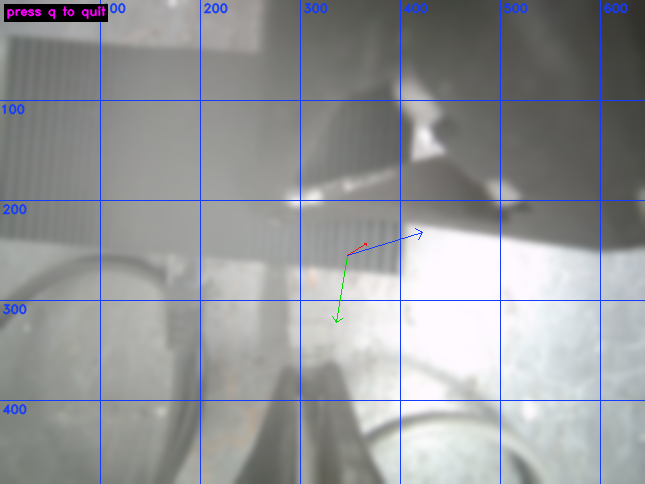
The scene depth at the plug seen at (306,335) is 9 cm.
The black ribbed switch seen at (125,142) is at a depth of 9 cm.
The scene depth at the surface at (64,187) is 9 cm.
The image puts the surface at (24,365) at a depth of 12 cm.
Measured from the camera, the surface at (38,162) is 9 cm away.
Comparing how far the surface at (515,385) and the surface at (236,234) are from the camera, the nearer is the surface at (236,234).
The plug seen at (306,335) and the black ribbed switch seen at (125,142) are 9 cm apart.
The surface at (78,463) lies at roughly 12 cm from the camera.
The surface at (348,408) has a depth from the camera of 7 cm.
